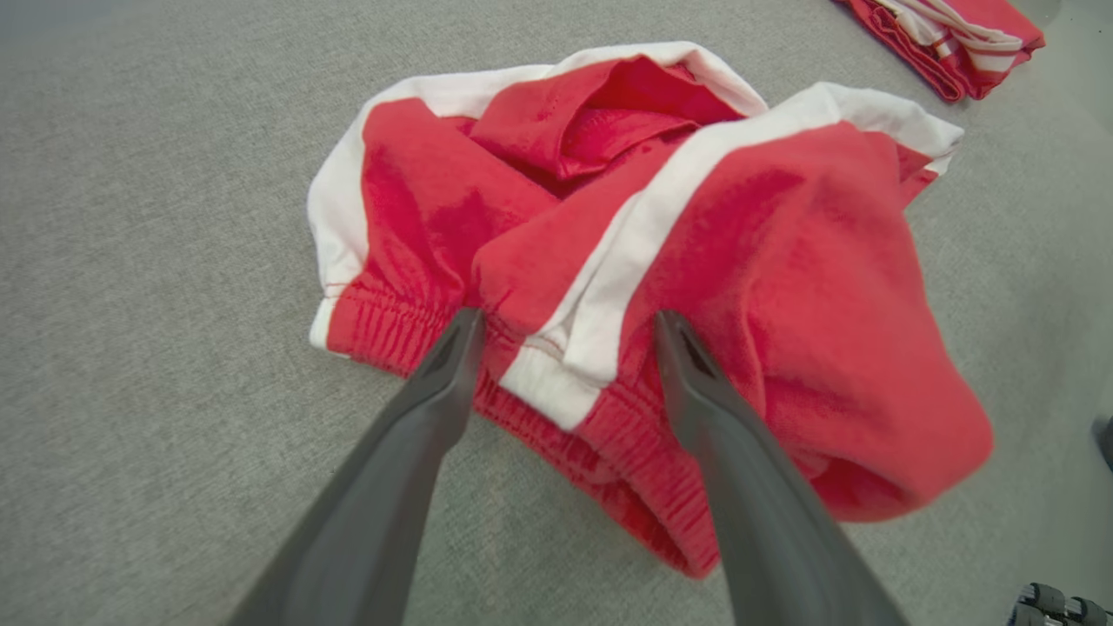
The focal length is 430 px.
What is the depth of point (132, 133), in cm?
15.5
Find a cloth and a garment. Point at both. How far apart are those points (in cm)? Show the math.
Cloth: at (963, 40), depth: about 25.6 cm
Garment: at (589, 192), depth: about 10.7 cm
Offset in the image plane: about 28.9 cm
Depth offset = 25.6 - 10.7 = 14.9 cm
Total distance = sqrt(offset in the image plane^2 + depth offset^2) = sqrt(28.9^2 + 14.9^2) = 32.5 cm
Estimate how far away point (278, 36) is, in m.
0.192
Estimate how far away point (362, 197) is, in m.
0.123
